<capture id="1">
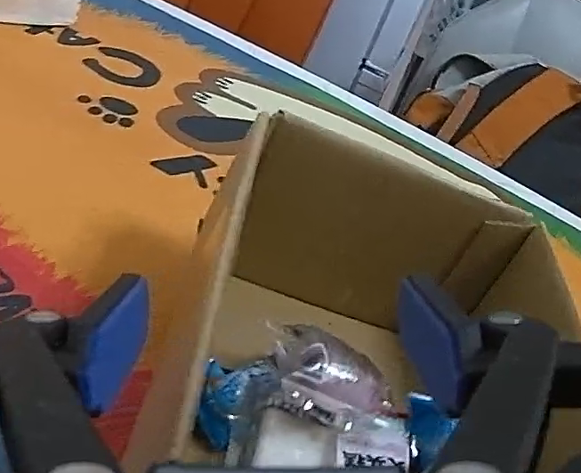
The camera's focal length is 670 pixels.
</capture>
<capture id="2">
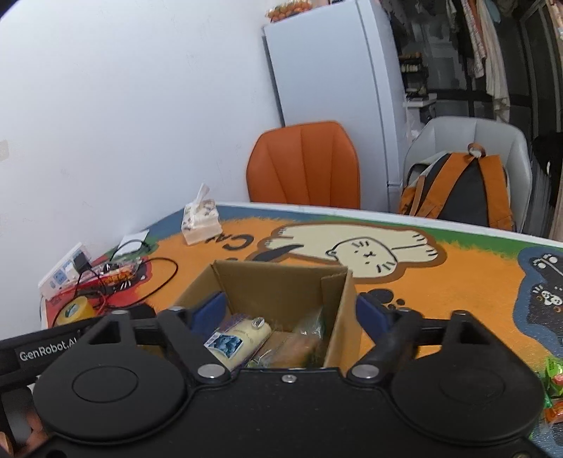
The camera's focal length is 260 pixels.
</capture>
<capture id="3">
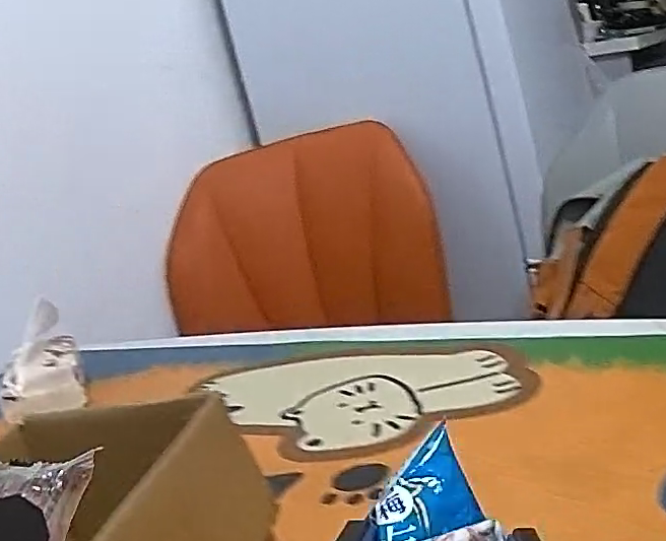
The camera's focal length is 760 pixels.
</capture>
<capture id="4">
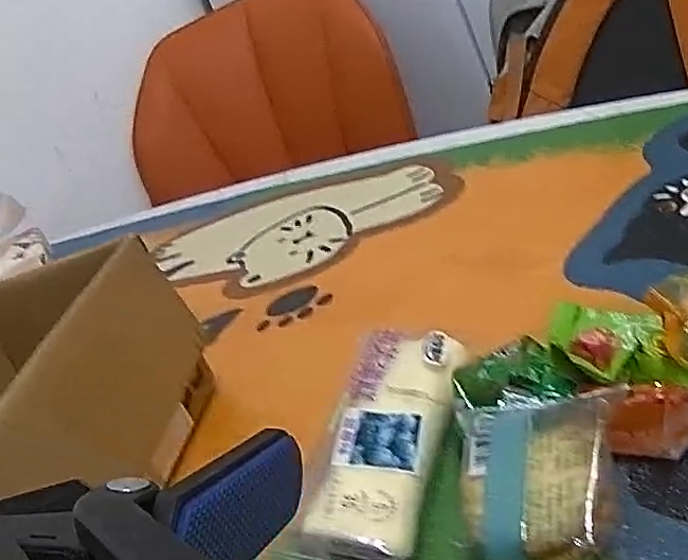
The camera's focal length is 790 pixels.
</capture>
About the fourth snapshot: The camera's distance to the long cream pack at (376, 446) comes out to 29.7 cm.
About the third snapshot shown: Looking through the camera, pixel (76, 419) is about 41.5 cm away.
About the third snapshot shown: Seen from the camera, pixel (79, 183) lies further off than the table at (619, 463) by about 78.5 cm.
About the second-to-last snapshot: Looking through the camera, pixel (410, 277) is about 120.9 cm away.
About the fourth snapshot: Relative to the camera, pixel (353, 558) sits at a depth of 27.0 cm.
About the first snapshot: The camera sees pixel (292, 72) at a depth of 65.0 cm.
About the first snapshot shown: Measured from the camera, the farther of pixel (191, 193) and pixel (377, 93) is pixel (377, 93).
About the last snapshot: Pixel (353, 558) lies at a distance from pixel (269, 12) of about 116.1 cm.
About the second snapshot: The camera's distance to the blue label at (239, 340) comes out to 23.6 cm.
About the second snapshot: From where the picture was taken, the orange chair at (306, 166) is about 110.4 cm away.
